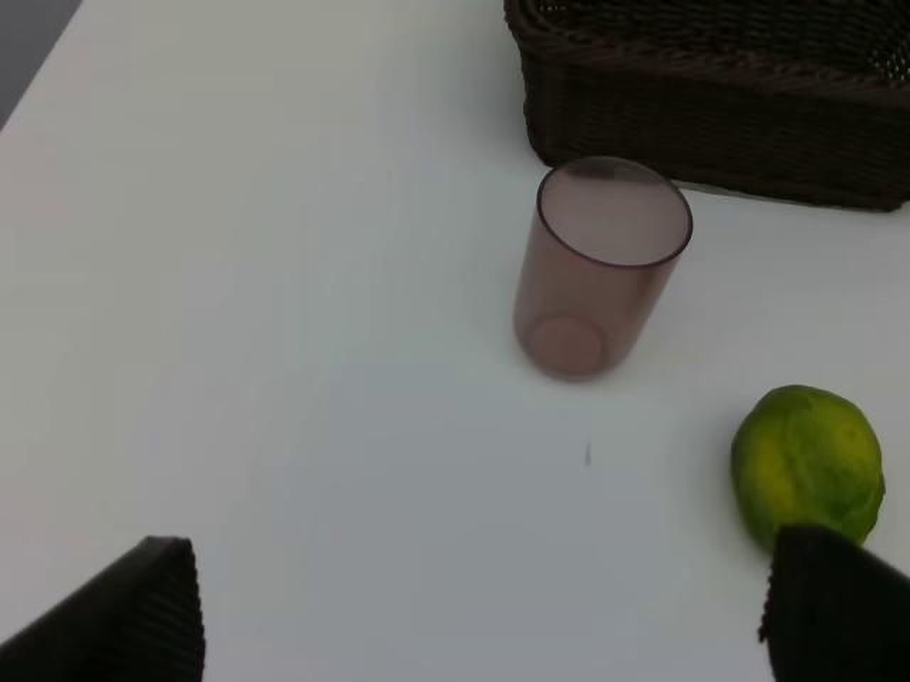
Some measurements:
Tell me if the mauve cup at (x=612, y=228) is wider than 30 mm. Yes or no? Yes.
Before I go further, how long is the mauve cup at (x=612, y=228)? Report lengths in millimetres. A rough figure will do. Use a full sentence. Measured end to end, the mauve cup at (x=612, y=228) is approximately 106 mm.
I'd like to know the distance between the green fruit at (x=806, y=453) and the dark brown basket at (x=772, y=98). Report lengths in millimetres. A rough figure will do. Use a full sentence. As the crow flies, the green fruit at (x=806, y=453) to the dark brown basket at (x=772, y=98) is 201 mm.
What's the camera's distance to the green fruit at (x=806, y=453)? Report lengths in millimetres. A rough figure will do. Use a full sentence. The camera depth at the green fruit at (x=806, y=453) is 362 mm.
